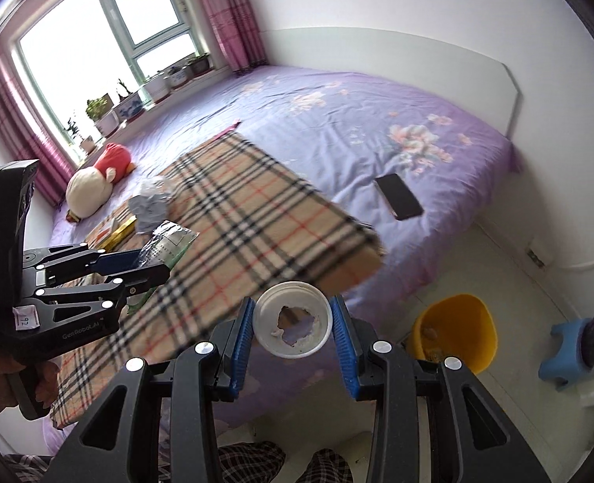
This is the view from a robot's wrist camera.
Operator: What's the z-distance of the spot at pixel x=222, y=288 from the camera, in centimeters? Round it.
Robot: 22 centimeters.
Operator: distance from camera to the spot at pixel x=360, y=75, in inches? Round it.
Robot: 39 inches.
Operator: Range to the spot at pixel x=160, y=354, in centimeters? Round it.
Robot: 19 centimeters.
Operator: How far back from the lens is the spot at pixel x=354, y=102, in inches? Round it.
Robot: 35 inches.
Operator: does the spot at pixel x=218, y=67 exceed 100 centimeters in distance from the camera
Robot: Yes.
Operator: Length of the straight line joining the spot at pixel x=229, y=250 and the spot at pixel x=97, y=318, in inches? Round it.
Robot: 6 inches.
